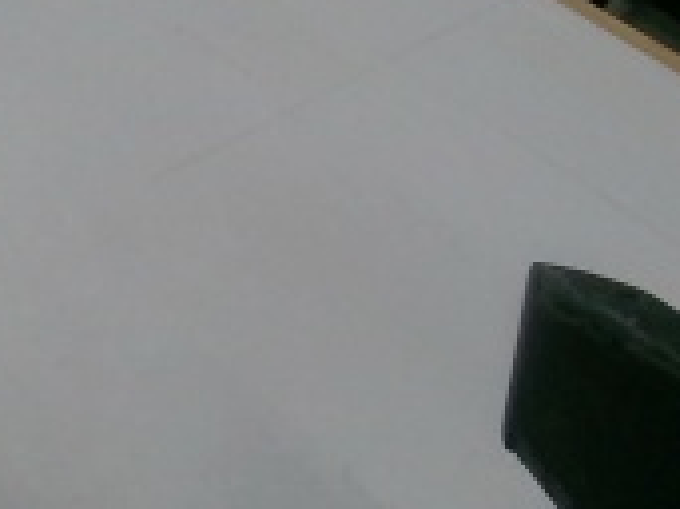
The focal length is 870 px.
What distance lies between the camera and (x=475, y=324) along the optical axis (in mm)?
219

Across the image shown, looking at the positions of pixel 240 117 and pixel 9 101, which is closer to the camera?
pixel 9 101

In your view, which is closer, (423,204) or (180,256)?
(180,256)

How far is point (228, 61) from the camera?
10.43 inches

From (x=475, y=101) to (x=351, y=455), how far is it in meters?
0.175

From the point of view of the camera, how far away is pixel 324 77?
0.926ft

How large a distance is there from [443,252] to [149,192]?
80 mm

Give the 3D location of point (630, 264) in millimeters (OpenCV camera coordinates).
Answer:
(81, 3, 274)

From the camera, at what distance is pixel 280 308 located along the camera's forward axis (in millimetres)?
193

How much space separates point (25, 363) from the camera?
15.0 centimetres

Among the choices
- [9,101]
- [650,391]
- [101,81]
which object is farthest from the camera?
[101,81]

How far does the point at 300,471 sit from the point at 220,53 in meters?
0.149

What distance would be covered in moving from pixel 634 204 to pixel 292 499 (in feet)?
0.617

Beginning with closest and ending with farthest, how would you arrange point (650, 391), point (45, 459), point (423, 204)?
point (650, 391) → point (45, 459) → point (423, 204)

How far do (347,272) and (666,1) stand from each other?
148.6 centimetres

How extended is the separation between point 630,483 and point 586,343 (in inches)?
0.56

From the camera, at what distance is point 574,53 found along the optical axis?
0.388 m

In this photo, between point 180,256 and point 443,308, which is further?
point 443,308

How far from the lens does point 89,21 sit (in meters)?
0.249

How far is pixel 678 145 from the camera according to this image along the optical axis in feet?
1.170

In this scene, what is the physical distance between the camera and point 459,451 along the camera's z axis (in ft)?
0.605

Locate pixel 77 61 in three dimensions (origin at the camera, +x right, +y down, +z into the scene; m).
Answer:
(-0.072, -0.053, 0.231)

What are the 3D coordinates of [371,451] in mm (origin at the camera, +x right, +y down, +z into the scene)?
(6, 39, 173)
